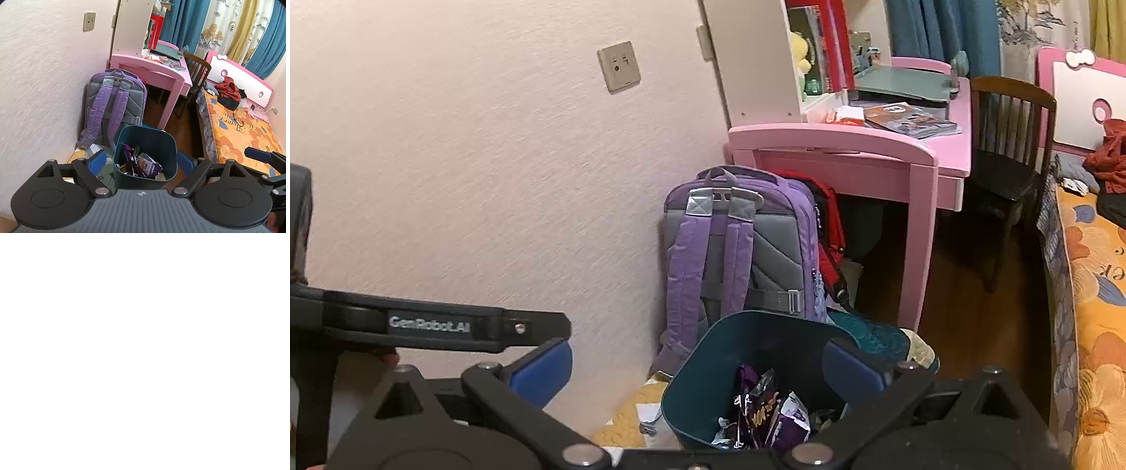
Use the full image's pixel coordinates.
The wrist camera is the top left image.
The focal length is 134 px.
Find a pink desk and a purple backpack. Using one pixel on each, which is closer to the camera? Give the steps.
Pink desk: at (151, 71), depth ~ 79.8 cm
Purple backpack: at (110, 106), depth ~ 62.3 cm
Comparison: 62.3 < 79.8
Closer to the camera: purple backpack
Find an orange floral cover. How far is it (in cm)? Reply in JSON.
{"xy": [247, 136], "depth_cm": 108.7}
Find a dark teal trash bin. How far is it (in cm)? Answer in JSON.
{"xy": [161, 136], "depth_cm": 55.0}
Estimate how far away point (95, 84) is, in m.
0.583
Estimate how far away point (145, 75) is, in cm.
82.0
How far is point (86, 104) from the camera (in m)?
0.633
